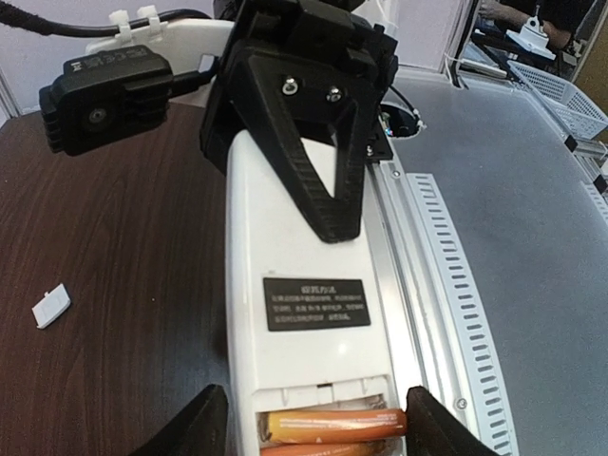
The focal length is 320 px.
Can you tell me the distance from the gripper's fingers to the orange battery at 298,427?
About 1.5 cm from the orange battery at 298,427.

